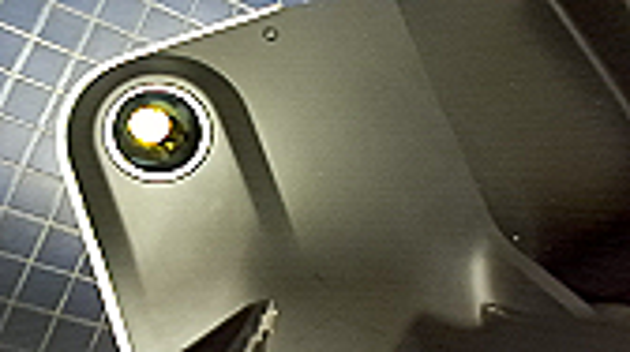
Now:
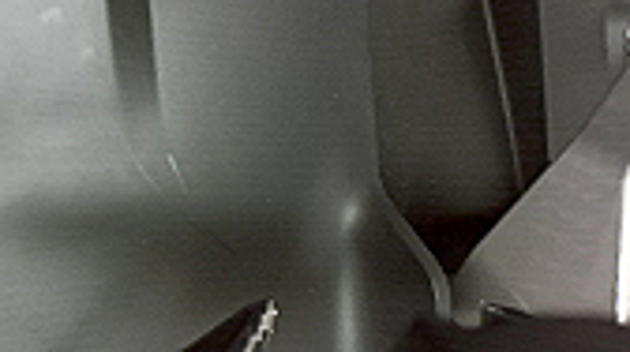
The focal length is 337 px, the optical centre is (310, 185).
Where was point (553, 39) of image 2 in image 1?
out of view
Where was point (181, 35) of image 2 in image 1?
[295, 176]
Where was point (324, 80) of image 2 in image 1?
[414, 160]
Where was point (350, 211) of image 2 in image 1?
[477, 267]
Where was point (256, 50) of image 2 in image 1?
[351, 161]
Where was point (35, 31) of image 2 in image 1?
[210, 219]
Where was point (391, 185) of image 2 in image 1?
[509, 219]
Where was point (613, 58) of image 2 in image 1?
out of view
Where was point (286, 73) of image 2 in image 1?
[380, 168]
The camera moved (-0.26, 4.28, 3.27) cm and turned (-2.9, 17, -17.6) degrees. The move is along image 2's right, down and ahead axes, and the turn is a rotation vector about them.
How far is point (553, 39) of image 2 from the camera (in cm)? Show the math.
Match in image 1: out of view, so can't triangulate
Depth by eye ≈ 29.5 cm
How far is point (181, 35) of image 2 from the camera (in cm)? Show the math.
Match in image 1: (295, 176)
Lens distortion: small
Corrected for the turn = (295, 176) rotated by (2.9, -17, 17.6) degrees = (198, 138)
Parallax in y = 138 − 35 = 103 px
Pixels from centre = 138 − 185 = -47 px
Depth = (focal length × move down − pixels from centre × move ahead) / parallax = (337 × 4.28 − (-47) × 3.27) / 103 = (1442.36 − (-153.69)) / 103 = 1596.05 / 103 = 15.5 cm
